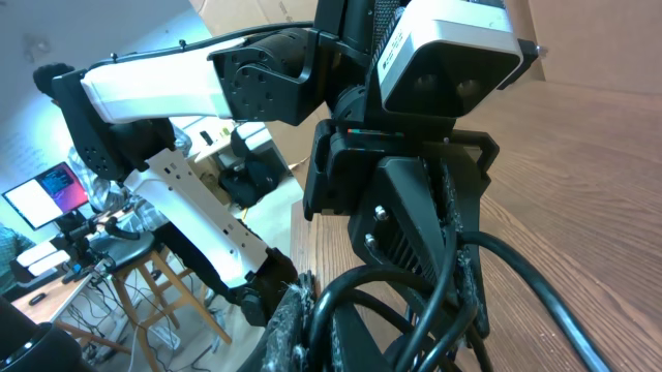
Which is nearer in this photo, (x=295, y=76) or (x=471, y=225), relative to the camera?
(x=471, y=225)

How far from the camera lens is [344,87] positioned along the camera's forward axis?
236mm

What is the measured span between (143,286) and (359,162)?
2.798 m

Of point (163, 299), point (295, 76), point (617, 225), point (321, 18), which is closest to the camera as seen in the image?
point (321, 18)

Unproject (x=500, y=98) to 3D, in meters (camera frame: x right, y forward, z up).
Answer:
(0.506, 0.979, 0.253)

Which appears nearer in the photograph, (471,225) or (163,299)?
(471,225)

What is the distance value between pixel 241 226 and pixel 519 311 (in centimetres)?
37.2

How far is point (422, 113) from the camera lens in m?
0.158

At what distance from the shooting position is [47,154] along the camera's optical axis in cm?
353.2

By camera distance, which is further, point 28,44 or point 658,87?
point 28,44

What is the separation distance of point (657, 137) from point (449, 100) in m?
0.628

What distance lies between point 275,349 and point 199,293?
9.185 ft

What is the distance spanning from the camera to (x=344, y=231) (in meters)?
0.767

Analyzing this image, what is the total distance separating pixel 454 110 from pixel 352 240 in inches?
3.48

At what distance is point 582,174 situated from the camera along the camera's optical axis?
553 mm

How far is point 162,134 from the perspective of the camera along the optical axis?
41.4cm

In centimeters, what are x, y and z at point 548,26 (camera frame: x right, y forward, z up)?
(55.8, 83.7, 40.0)

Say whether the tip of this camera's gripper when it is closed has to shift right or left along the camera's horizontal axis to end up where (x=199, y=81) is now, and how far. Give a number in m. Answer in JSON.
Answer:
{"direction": "left", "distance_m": 0.105}

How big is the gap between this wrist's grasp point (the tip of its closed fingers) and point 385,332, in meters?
0.430

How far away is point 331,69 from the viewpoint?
0.242 meters

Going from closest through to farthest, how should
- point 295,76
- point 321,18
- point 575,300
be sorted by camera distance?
point 321,18, point 295,76, point 575,300

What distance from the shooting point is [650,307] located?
346 mm

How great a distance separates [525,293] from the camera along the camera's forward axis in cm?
42.4

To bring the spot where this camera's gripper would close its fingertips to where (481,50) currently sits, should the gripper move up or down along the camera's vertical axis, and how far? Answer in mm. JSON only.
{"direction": "up", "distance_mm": 83}

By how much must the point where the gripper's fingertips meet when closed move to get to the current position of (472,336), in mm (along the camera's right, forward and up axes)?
(56, 34, -24)

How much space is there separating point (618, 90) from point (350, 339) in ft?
3.053

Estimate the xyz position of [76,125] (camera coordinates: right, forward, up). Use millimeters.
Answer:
(-267, 351, 62)
